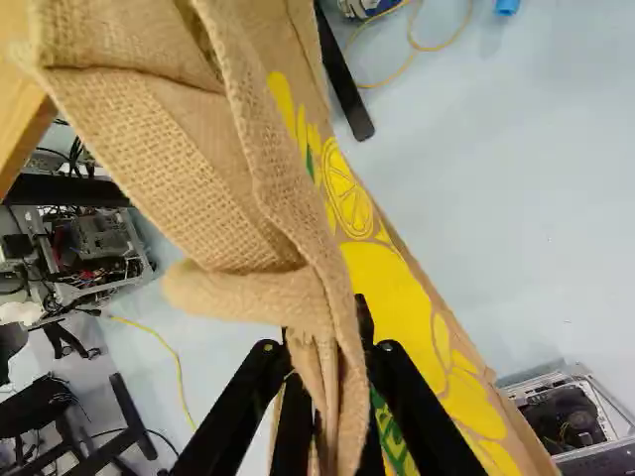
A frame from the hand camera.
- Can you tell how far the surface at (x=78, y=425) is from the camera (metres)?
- Approximately 1.837 m
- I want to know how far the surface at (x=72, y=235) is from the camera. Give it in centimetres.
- Approximately 97.4 cm
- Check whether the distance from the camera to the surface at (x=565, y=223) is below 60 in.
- Yes
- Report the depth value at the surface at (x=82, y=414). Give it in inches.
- Approximately 69.9 in
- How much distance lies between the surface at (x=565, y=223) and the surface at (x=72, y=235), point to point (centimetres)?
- Approximately 178.7 cm
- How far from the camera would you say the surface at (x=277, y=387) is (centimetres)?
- Approximately 12.4 cm
